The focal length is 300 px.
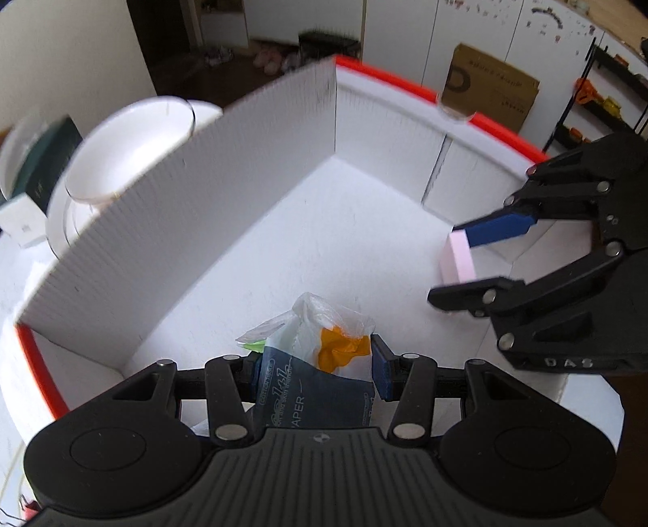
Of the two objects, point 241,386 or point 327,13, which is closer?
point 241,386

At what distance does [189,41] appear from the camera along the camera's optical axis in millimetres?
2081

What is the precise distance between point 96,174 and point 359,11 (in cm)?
181.6

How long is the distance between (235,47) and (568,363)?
2.839 meters

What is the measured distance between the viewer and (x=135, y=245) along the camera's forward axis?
0.506 ft

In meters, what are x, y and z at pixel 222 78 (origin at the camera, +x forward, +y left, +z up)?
(1.826, 0.726, 1.411)

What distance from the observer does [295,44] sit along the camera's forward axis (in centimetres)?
171.5

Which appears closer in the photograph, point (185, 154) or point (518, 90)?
point (185, 154)

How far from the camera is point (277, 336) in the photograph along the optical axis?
117 millimetres

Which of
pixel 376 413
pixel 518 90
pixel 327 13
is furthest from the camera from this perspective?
pixel 327 13

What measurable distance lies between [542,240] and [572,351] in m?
0.149

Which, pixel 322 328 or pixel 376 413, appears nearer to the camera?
pixel 322 328

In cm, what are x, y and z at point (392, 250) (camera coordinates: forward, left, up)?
(23.9, -5.8, 1.6)

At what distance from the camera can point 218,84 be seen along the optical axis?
178.2 cm

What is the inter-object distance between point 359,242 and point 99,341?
20.8 cm

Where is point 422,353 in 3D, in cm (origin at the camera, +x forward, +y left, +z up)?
(20.0, -7.1, -5.8)

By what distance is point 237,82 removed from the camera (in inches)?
70.00

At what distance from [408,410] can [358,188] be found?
0.229m

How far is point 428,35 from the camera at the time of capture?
117.6 centimetres

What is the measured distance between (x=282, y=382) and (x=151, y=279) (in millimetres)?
126

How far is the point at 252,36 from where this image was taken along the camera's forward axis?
181.8cm

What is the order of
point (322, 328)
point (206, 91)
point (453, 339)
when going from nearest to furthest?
point (322, 328)
point (453, 339)
point (206, 91)

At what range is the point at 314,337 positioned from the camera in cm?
12.6
